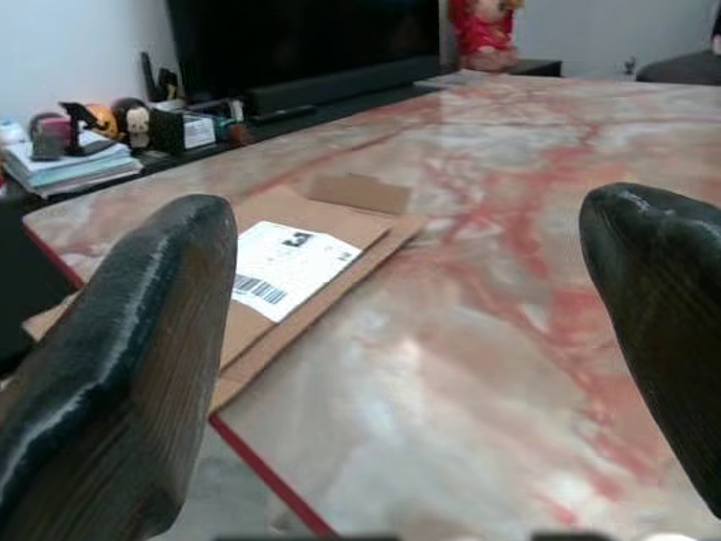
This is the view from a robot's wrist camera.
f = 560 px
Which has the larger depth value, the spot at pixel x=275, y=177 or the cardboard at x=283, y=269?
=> The spot at pixel x=275, y=177
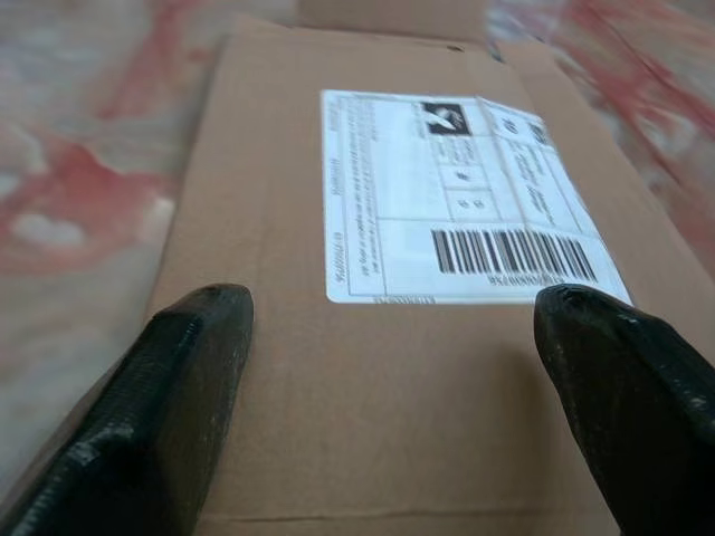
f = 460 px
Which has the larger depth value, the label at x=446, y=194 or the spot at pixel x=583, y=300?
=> The label at x=446, y=194
